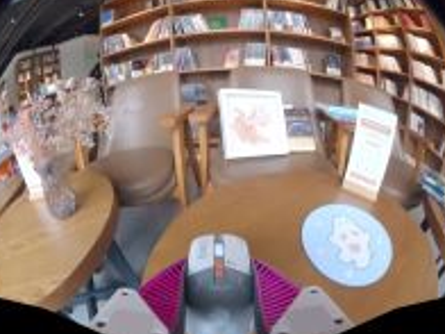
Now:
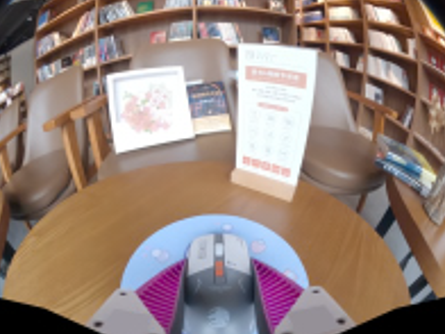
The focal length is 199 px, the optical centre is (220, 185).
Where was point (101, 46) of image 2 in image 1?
[177, 56]
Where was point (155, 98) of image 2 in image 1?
[259, 116]
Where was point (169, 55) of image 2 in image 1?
[263, 79]
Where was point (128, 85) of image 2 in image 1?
[237, 101]
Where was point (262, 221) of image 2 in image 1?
[364, 210]
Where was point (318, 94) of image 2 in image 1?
hidden
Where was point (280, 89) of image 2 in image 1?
[377, 135]
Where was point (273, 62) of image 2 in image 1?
[376, 119]
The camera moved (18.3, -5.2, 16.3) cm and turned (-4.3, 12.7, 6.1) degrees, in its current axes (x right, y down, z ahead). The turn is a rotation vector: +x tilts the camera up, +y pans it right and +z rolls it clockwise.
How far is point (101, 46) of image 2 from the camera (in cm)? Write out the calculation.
Same point in image 1: (177, 56)
Lens distortion: too large to triangulate
Depth ≈ 113.1 cm
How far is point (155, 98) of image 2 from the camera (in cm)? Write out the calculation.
Same point in image 1: (259, 116)
Lens distortion: too large to triangulate
Depth ≈ 62.7 cm
